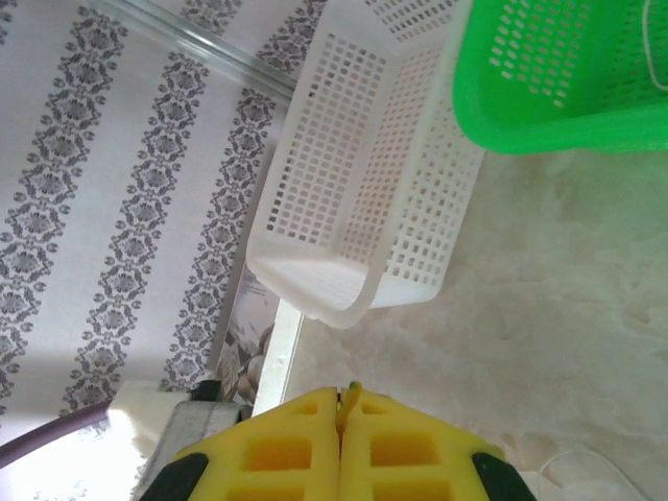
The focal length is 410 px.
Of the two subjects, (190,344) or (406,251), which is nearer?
(406,251)

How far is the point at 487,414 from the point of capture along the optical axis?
0.971 ft

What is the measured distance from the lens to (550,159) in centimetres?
30.7

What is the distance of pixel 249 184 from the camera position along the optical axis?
0.767 m

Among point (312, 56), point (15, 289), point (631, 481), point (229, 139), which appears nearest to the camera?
point (631, 481)

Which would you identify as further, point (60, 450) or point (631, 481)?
point (60, 450)

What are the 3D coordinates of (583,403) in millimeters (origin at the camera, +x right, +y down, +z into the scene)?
(151, 90, 246)

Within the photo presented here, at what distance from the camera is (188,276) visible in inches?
27.93

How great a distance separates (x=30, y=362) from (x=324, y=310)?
1.727ft

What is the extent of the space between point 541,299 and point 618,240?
61 mm

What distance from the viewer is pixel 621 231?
25.3 cm

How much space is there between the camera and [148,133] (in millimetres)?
672

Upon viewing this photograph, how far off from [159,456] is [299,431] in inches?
3.12

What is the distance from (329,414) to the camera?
0.076 m

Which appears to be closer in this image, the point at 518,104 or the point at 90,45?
the point at 518,104

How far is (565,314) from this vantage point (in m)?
0.269

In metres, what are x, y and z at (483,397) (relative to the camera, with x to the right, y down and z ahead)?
(0.111, 0.105, 0.303)

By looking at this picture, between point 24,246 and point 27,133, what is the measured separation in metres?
0.164

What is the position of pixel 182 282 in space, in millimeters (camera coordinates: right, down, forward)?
(-261, 47, 704)

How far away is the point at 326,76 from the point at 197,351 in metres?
0.501

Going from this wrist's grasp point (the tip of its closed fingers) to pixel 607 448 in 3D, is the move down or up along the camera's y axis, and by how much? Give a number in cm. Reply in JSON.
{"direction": "down", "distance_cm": 7.4}

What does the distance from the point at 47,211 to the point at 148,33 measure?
326 mm

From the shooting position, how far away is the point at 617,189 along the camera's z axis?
0.857 feet

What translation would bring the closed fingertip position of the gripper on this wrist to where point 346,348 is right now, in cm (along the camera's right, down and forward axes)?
(1.2, 6.9, 36.5)

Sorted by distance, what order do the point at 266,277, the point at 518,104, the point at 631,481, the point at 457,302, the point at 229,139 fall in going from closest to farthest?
the point at 631,481
the point at 518,104
the point at 457,302
the point at 266,277
the point at 229,139

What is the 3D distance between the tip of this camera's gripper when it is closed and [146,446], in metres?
0.094

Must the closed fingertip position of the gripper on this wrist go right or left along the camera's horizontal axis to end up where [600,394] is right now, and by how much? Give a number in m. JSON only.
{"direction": "right", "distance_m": 0.157}
